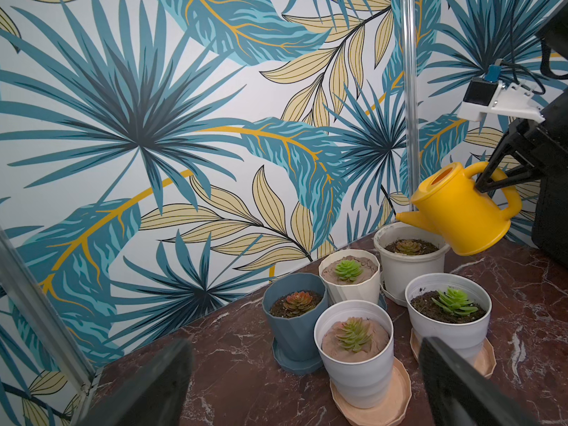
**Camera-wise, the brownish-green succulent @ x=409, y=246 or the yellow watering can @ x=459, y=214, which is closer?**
The yellow watering can

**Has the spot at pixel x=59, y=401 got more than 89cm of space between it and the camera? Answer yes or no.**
No

